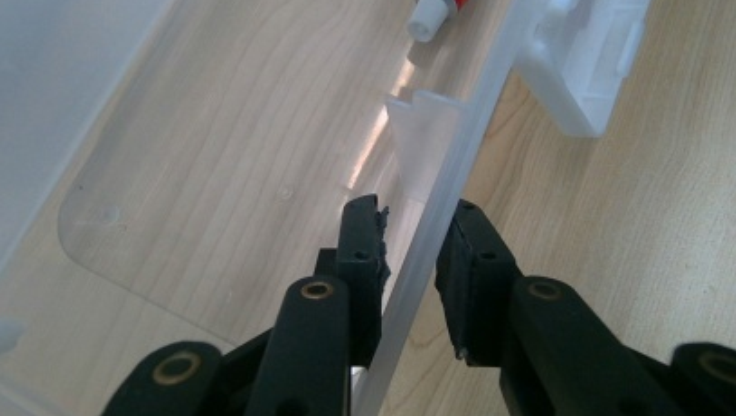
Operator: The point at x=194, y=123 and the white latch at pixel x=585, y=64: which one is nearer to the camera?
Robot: The white latch at pixel x=585, y=64.
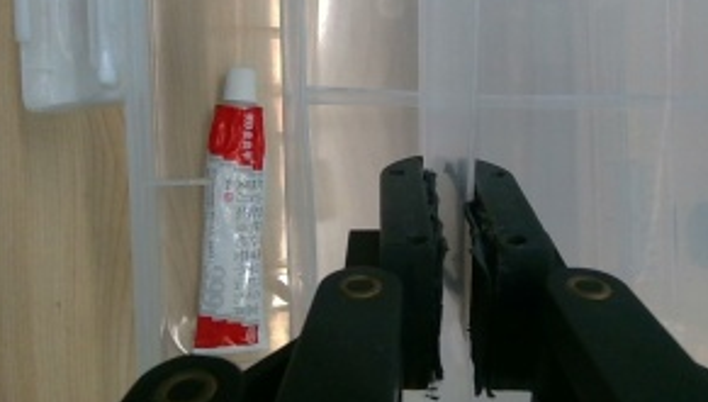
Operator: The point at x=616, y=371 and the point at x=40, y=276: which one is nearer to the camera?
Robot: The point at x=616, y=371.
